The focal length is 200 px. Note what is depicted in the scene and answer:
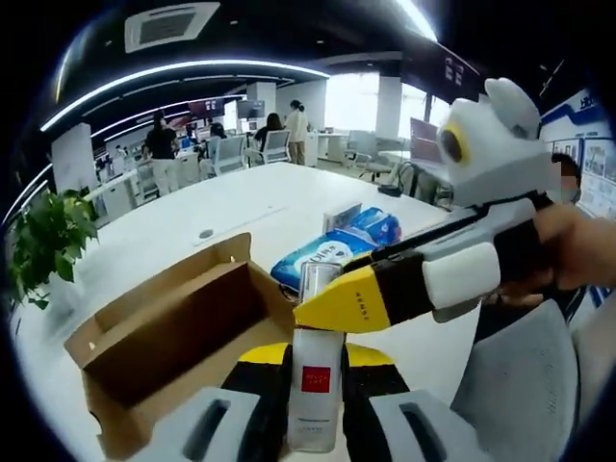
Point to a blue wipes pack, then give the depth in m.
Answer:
[327,251], 0.352 m

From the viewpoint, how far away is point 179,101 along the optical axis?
3412 millimetres

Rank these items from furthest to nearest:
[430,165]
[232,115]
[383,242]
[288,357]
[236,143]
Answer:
[232,115] > [236,143] > [430,165] > [383,242] > [288,357]

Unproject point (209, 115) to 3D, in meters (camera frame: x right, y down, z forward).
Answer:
(-1.605, -1.989, 2.215)

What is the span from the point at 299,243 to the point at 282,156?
9.000 feet

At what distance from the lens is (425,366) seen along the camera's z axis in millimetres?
214

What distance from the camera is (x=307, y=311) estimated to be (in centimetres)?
9.8

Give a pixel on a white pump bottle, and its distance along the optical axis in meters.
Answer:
[314,403], 0.085 meters

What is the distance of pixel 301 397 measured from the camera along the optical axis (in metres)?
0.087

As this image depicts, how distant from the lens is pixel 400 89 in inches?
122.97

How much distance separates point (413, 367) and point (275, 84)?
654.6 cm

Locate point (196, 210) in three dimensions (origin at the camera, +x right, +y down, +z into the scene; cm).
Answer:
(-40.4, -13.2, 58.7)

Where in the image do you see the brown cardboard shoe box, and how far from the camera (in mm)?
(164, 352), 174 mm

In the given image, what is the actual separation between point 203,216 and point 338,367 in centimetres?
60.7

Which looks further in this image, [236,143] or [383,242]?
[236,143]

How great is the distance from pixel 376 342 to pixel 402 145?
4335mm

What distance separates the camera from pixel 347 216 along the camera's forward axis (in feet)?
1.475

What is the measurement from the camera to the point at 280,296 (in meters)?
0.221

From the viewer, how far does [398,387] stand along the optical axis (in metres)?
0.060

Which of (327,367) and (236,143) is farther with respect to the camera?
(236,143)
